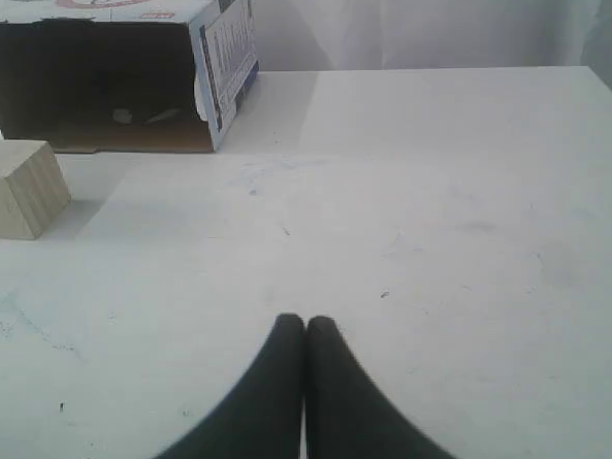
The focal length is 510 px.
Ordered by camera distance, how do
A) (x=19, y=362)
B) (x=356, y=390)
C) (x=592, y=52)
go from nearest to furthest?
(x=356, y=390), (x=19, y=362), (x=592, y=52)

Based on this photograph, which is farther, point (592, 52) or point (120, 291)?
point (592, 52)

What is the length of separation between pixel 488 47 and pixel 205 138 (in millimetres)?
441

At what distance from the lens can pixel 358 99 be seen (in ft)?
2.009

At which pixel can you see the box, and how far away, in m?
(110,80), 0.686 m

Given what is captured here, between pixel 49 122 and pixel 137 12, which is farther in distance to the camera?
pixel 49 122

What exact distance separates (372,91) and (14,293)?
0.446 meters

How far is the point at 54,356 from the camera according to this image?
328 millimetres

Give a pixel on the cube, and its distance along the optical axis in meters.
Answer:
[15,188], 0.401 meters

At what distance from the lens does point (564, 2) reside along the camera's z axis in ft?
2.237

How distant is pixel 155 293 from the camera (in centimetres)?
36.7

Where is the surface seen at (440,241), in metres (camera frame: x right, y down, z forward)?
(0.103, 0.009, 0.392)

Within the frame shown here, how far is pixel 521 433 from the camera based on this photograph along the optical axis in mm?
267

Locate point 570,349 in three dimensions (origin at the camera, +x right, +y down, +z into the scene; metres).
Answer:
(0.156, 0.071, 0.306)

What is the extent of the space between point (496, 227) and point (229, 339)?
0.732 ft

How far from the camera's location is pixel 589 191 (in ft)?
1.415

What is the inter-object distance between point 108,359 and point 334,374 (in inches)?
10.73

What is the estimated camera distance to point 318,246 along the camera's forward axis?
39.7 cm

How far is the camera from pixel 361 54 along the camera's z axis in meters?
0.755
